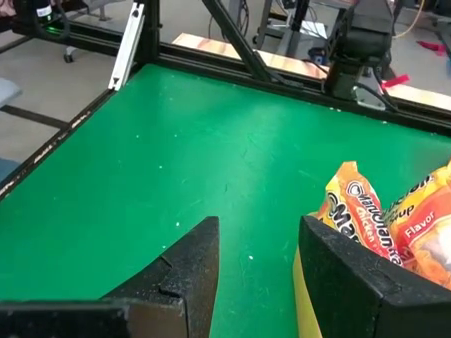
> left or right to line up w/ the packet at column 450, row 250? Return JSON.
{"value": "right"}
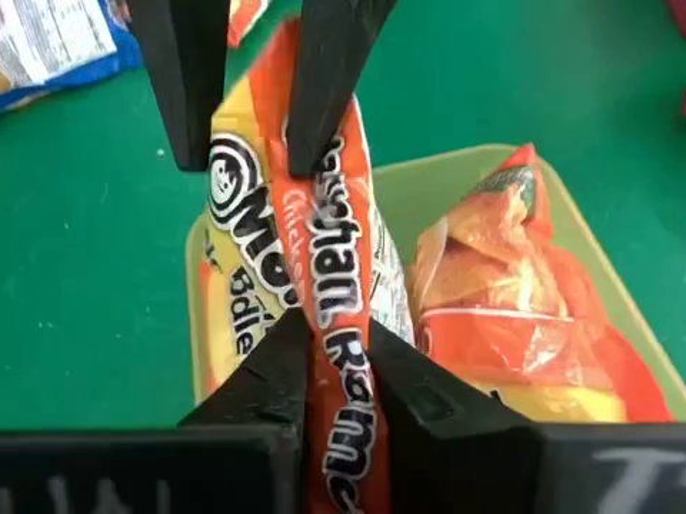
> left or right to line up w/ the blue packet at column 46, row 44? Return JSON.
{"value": "left"}
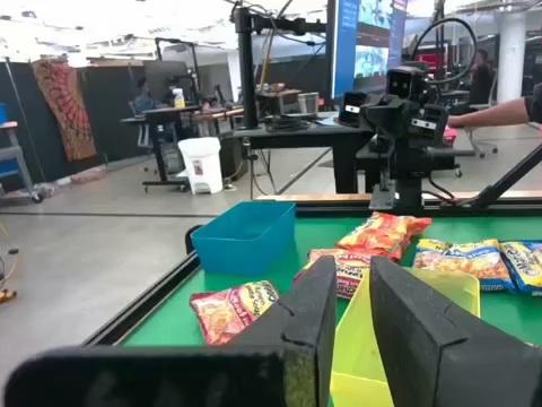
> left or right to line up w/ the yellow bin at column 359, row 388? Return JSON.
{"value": "right"}
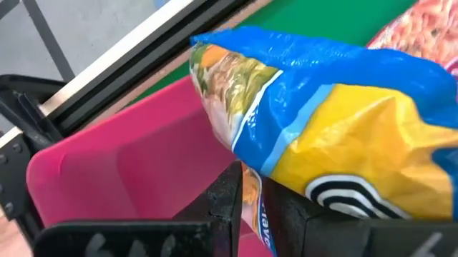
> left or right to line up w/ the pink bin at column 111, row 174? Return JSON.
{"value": "left"}
